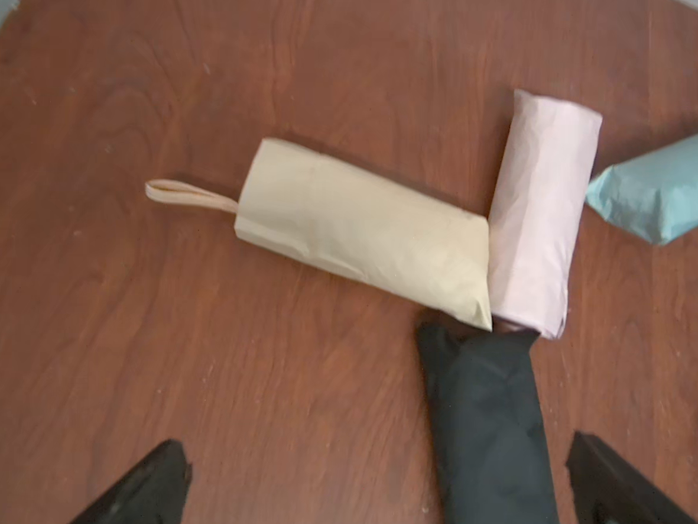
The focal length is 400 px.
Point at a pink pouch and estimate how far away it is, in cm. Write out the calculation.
Position in the image: (553, 134)
Edges: (517, 324), (558, 99)
Span in the image = √((558 − 517)² + (324 − 99)²) = 229 px
Real span ≈ 16.0 cm
Depth = focal length × real span / span in the image = 400 × 16.0 / 229 = 27.9 cm
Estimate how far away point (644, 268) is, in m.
0.335
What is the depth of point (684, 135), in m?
0.388
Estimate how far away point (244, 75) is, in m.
0.297
